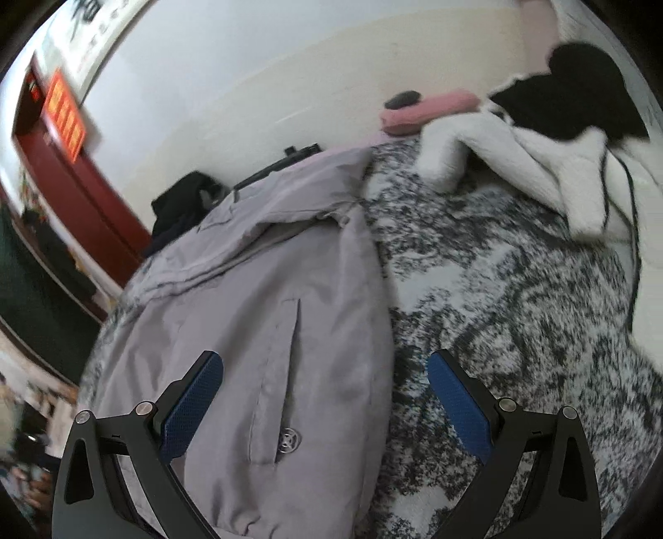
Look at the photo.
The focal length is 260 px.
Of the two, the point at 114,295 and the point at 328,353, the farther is the point at 114,295.
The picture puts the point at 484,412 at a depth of 6.0 centimeters.
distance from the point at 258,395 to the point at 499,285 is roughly 21.4 centimeters
